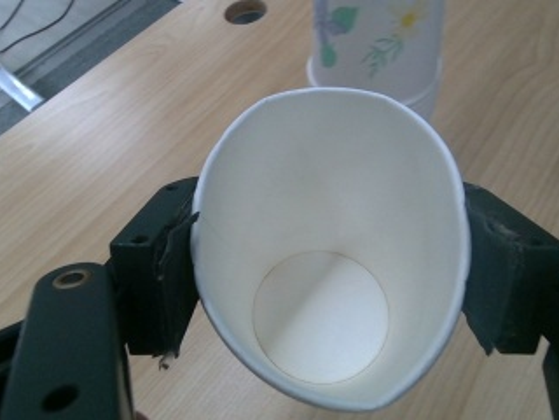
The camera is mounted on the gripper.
camera to pixel (308,37) distance pls -> 38.6 cm
What is the direct line distance between pixel (467,111) and the single white paper cup at (332,263)? -> 23.4 cm
Say the depth of the single white paper cup at (332,263). -> 14.1 cm
Need the closer of pixel (467,111) and pixel (18,65) to the camera. -> Pixel (467,111)
How far into the scene is pixel (135,154), counting from the camera? -> 33.7 cm
Is pixel (500,161) nearer than 21 cm to the camera or not? Answer yes or no. -> No
Quick check: how far is pixel (128,51) from pixel (500,161)? -> 38.4 cm
I'm trying to tell which is farther from the camera, pixel (128,51) or pixel (62,32). -> Pixel (62,32)
